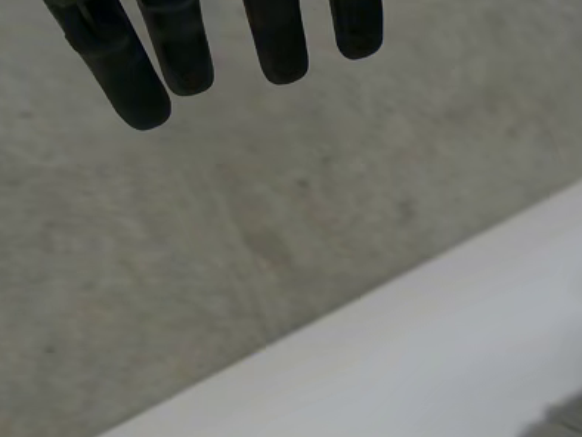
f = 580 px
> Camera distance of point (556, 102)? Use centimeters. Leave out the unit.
80.1
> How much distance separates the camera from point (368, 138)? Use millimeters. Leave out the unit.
706
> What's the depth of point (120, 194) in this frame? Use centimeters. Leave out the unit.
61.8
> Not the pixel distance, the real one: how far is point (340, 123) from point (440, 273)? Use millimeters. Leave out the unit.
215
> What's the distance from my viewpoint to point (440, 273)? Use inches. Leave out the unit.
25.7
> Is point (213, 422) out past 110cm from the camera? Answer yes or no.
No
